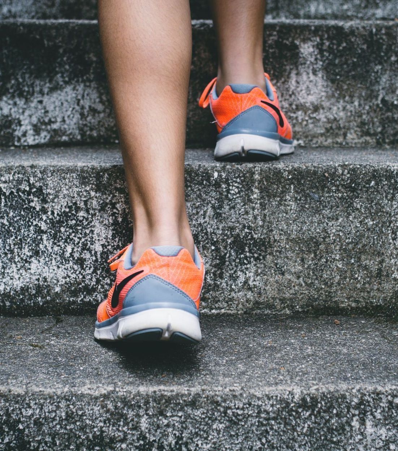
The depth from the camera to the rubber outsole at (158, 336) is 51.3 cm.
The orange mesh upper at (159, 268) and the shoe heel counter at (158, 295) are 2.5 cm apart.
